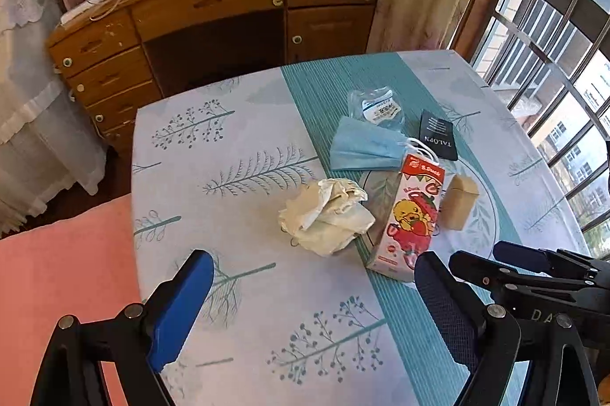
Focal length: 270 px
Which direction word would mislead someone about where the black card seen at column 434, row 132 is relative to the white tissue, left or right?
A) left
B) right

A

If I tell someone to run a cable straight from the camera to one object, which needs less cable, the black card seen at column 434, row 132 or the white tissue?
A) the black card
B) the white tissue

B

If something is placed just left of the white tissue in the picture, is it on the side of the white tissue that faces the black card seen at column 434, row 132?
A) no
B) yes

A

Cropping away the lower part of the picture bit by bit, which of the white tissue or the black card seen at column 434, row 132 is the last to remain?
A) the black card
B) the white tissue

A

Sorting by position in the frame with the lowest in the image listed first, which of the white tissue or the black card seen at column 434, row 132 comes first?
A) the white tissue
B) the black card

A

